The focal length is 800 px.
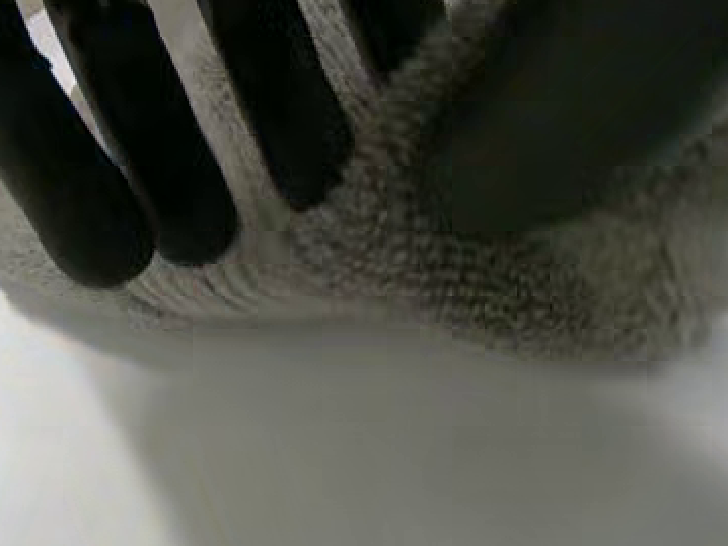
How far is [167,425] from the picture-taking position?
0.172 metres

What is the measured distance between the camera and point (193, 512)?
0.502 feet

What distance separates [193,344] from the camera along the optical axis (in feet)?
0.611

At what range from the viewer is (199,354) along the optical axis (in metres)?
0.183

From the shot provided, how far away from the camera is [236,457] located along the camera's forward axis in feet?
0.522

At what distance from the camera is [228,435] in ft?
0.537

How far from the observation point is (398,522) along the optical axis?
139mm

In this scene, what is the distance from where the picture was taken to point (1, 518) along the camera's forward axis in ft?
0.558

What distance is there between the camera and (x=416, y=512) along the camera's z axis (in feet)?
0.457
